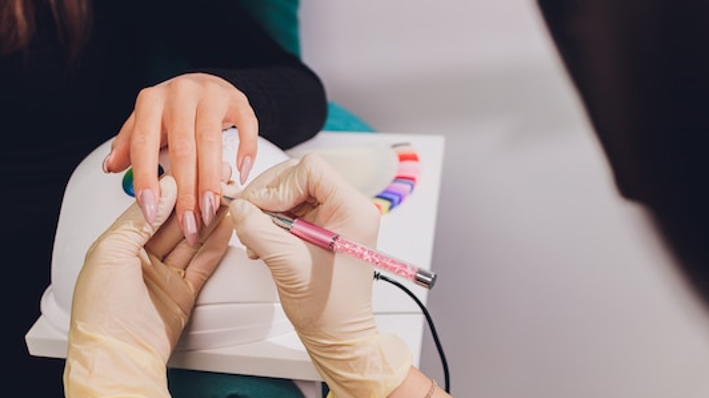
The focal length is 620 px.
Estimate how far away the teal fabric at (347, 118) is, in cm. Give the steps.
Edges: (324, 124), (374, 130)
True span ~ 7.4 cm
Apparent span = sqrt((374 - 324)**2 + (130 - 124)**2) = 50 px
Distance = focal length * true span / apparent span = 620 * 7.4 / 50 = 91.8 cm
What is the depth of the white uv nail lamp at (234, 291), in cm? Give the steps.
Edges: (56, 230), (430, 264)
True span ~ 32.3 cm
Apparent span = sqrt((430 - 56)**2 + (264 - 230)**2) = 376 px
Distance = focal length * true span / apparent span = 620 * 32.3 / 376 = 53.3 cm
